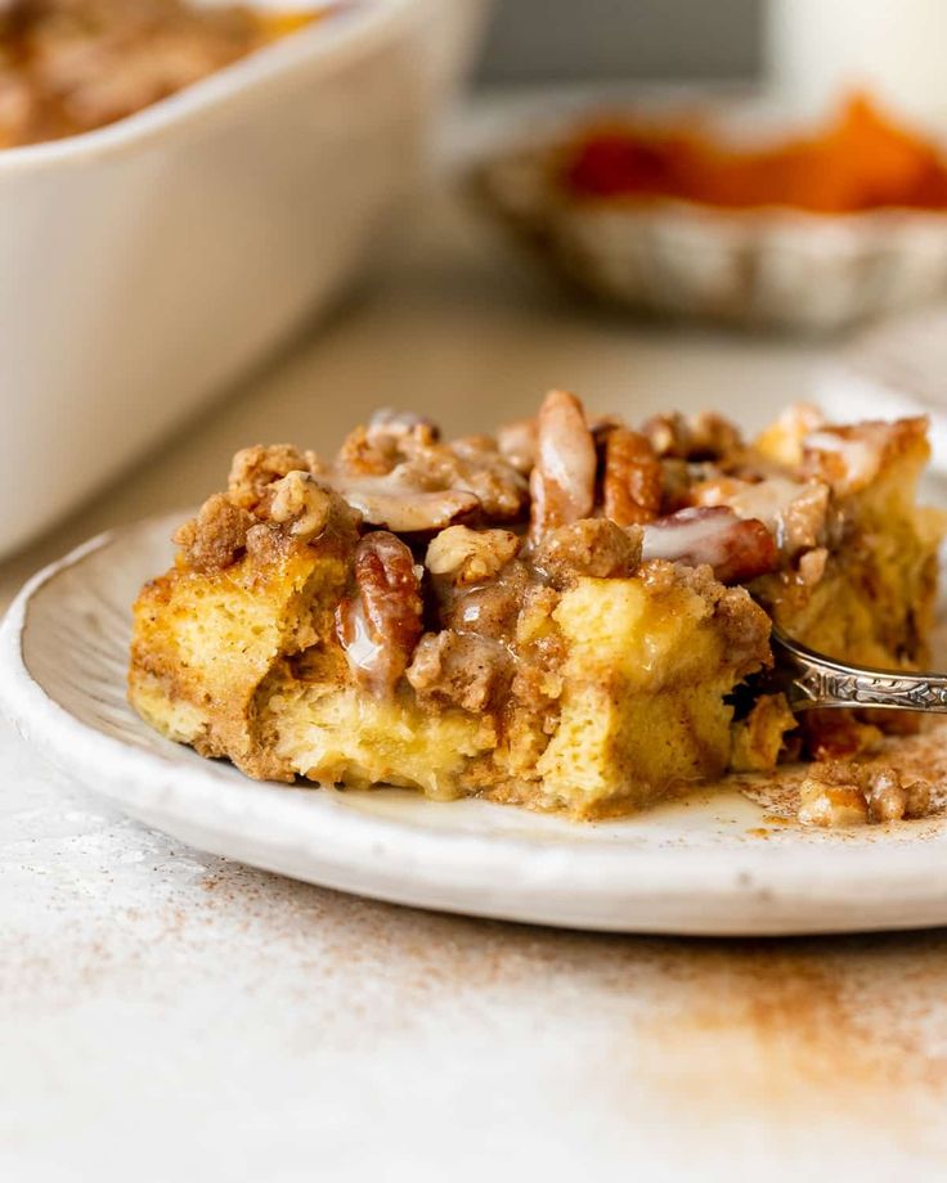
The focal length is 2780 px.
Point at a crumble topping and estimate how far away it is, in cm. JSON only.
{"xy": [860, 796], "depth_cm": 42.5}
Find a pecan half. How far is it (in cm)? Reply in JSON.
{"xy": [381, 612], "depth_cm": 42.4}
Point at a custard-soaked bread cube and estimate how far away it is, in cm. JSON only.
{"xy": [647, 686], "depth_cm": 42.4}
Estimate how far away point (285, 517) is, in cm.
43.1
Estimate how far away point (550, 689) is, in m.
0.42
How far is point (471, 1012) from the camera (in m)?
0.39
